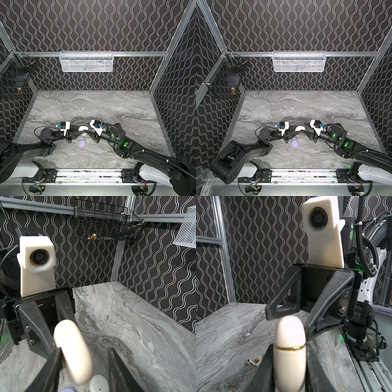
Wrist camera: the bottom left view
Q1. In camera terms, does the TCP go up or down to point at the white case seen at 99,383?
(A) up
(B) down
A1. B

Q2. How far ahead of the fingertips, in the direction they point, is the white case seen at 99,383?
(A) 0.130m
(B) 0.086m
(C) 0.057m
A2. B

Q3. Work out how far left or right the white case seen at 99,383 is from the claw.
(A) right: 0.040m
(B) left: 0.040m
A3. A

